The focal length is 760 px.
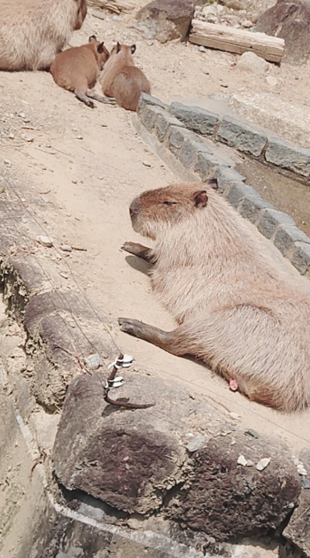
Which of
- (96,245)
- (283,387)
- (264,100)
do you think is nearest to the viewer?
(283,387)

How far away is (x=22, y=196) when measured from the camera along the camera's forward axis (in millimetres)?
5051

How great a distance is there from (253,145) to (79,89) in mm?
1796

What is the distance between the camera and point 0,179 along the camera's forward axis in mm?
5103

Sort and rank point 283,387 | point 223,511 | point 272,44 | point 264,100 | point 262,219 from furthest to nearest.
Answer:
point 272,44, point 264,100, point 262,219, point 283,387, point 223,511

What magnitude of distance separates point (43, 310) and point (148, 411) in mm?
867

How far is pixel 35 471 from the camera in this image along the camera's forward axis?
3.28 meters

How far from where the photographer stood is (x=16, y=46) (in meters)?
7.35

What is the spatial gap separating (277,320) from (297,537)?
1.17 meters

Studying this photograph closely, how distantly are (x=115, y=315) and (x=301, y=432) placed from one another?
1.15 meters

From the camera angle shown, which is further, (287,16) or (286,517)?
(287,16)

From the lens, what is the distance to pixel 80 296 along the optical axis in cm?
399

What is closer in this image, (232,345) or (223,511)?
(223,511)

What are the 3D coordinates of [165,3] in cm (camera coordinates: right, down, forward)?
(14, -358, 989)

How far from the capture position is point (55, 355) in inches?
136

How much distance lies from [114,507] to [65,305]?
108 cm

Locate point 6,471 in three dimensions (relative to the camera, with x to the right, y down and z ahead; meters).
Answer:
(-0.68, 0.88, 3.49)

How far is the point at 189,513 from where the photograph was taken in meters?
3.21

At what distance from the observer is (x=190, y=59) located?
9.57 metres

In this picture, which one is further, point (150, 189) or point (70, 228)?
point (150, 189)

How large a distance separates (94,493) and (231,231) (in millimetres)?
2073

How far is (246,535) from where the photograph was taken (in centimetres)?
331

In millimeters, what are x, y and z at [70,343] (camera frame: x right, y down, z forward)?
(-389, 297, 3504)
